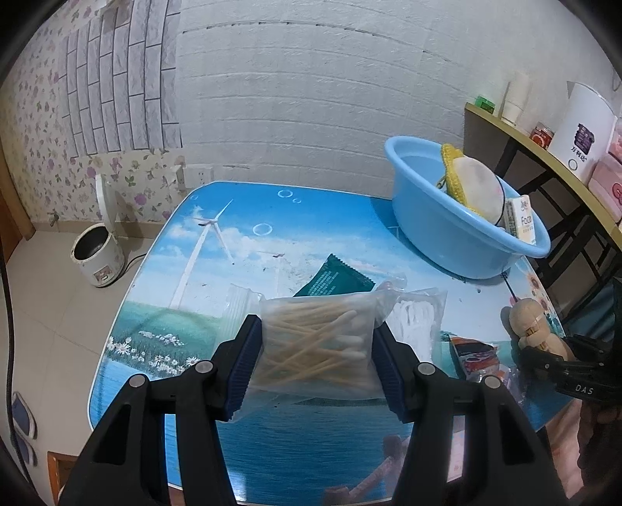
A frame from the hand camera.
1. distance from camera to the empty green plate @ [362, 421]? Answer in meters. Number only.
Not in frame
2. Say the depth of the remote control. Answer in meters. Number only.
No remote control visible
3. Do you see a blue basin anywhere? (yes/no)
Yes
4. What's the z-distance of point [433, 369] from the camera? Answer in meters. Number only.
0.07
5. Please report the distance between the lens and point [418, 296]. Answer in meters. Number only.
0.18
